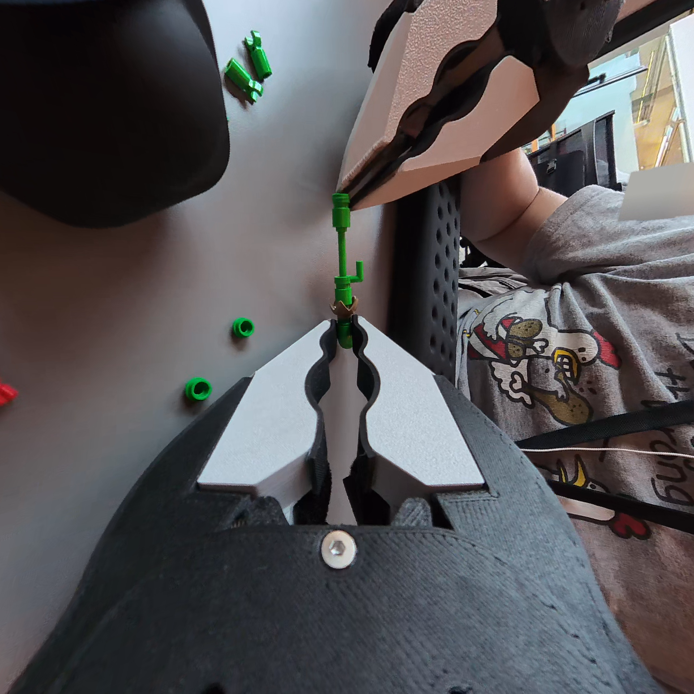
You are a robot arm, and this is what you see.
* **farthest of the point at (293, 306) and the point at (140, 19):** The point at (293, 306)
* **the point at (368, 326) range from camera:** 12.2 centimeters
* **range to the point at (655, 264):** 25.1 centimeters
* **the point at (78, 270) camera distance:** 7.6 centimeters
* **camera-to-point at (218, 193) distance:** 10.8 centimeters
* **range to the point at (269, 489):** 6.5 centimeters
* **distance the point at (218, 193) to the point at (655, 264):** 34.5 centimeters
